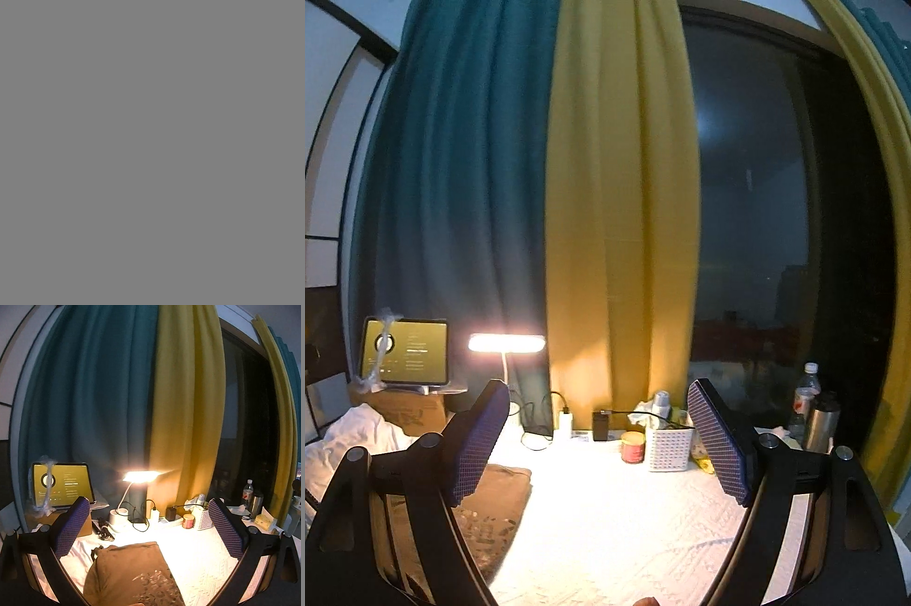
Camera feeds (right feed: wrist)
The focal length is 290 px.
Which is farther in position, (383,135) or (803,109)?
(803,109)

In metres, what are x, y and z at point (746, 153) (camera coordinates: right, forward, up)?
(0.426, 0.721, 0.457)

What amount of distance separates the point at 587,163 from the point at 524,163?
160 mm

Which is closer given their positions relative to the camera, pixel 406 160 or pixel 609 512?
pixel 609 512

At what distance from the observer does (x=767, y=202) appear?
0.743m

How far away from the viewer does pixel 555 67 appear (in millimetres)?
542

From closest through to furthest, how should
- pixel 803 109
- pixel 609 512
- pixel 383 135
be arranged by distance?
pixel 609 512, pixel 383 135, pixel 803 109

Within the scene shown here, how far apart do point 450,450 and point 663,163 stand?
0.636 meters

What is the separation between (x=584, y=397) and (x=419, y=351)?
1.416 ft

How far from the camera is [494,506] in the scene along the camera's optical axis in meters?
0.388

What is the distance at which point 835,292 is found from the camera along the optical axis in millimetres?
789

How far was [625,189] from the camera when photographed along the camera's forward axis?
0.605m

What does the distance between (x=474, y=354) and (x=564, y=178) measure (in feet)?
1.583

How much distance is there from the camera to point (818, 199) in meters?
0.756

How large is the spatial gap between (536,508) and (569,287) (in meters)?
0.470

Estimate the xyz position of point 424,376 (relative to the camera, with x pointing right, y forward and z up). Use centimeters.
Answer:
(-43.6, 56.8, -17.5)

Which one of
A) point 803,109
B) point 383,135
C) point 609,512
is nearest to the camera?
point 609,512

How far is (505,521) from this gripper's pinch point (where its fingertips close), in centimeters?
43.8

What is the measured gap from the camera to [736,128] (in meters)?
0.708

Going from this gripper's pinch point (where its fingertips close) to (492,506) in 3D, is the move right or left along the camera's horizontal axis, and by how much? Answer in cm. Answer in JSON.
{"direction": "left", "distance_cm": 20.0}

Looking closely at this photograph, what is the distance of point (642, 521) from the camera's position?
406 mm

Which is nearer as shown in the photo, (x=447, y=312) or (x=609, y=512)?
(x=609, y=512)

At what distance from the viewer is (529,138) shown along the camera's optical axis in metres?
0.602

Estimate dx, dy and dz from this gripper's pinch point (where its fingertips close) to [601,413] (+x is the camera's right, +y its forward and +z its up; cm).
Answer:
(-1.1, 52.8, -22.8)

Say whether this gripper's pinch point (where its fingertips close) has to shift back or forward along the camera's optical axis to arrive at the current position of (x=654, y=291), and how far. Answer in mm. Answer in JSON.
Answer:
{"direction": "forward", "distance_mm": 476}

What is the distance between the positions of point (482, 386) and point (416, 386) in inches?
7.20

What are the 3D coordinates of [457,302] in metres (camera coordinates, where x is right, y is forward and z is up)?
(-0.374, 0.648, 0.001)
